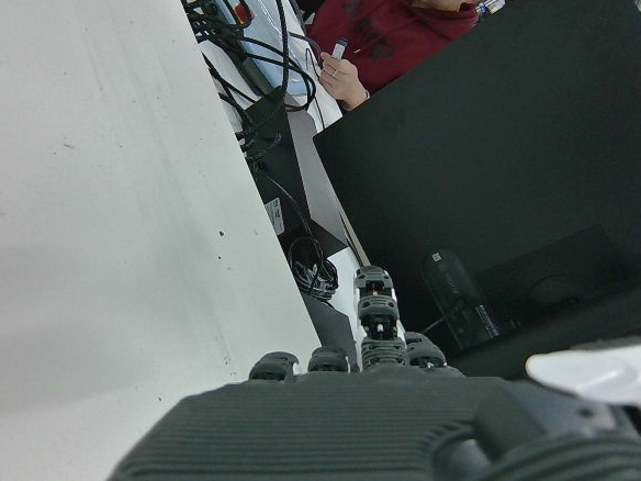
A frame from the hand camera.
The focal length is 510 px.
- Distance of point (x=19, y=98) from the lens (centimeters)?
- The depth is 27.3 cm.
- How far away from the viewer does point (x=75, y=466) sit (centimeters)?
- 20.7 cm, roughly.
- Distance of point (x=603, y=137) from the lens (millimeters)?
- 437 mm.
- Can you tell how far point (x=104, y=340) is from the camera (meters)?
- The depth is 0.248 m.
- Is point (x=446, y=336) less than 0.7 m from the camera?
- yes
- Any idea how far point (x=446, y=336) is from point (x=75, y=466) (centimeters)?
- About 38.9 cm.
